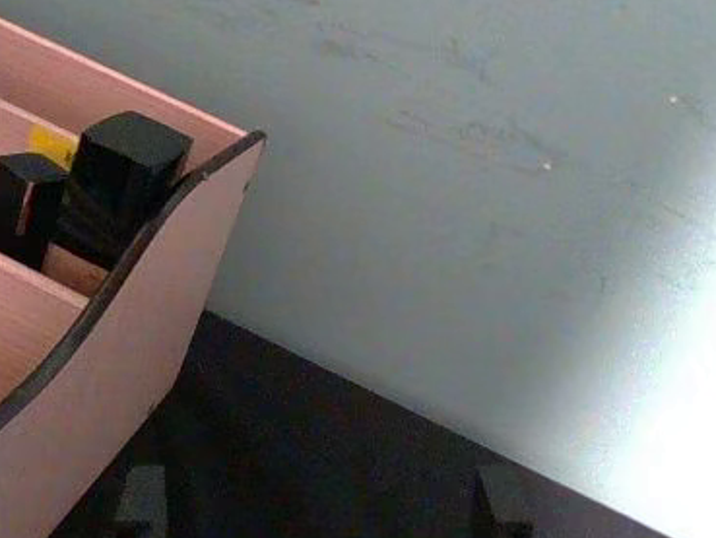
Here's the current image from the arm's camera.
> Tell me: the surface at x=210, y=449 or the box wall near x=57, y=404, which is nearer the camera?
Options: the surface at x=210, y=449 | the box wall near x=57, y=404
the box wall near x=57, y=404
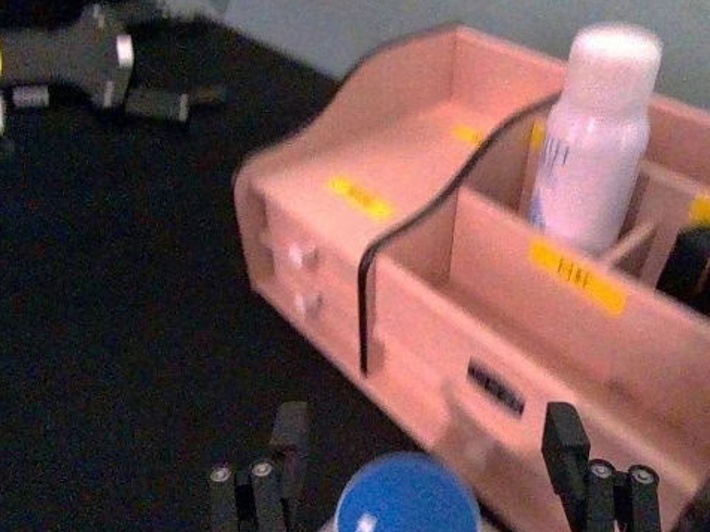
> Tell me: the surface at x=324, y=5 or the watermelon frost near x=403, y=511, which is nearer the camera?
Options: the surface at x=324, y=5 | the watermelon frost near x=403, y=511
the watermelon frost near x=403, y=511
